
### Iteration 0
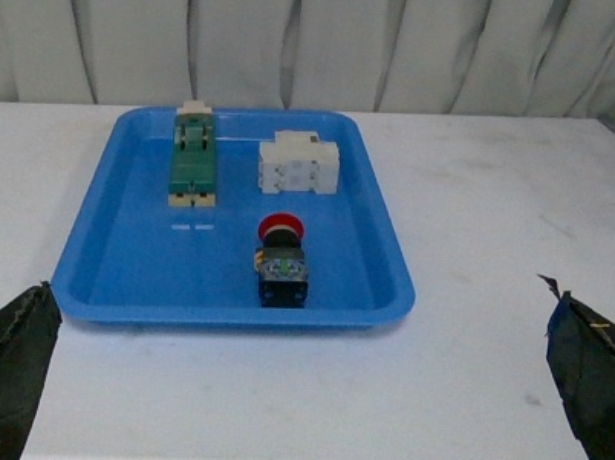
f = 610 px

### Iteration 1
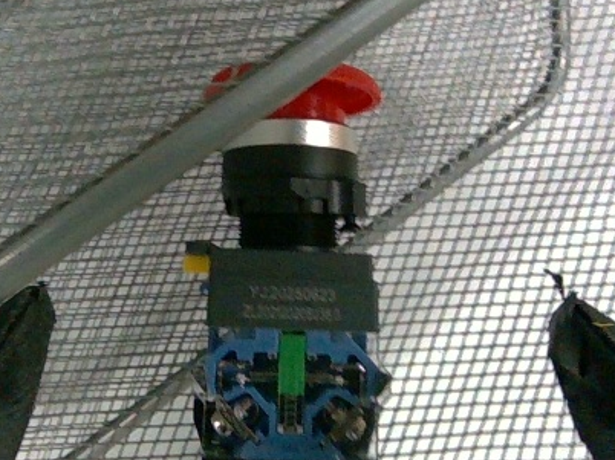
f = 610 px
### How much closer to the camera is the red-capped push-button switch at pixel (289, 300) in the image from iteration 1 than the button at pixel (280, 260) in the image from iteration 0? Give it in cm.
33.6 centimeters

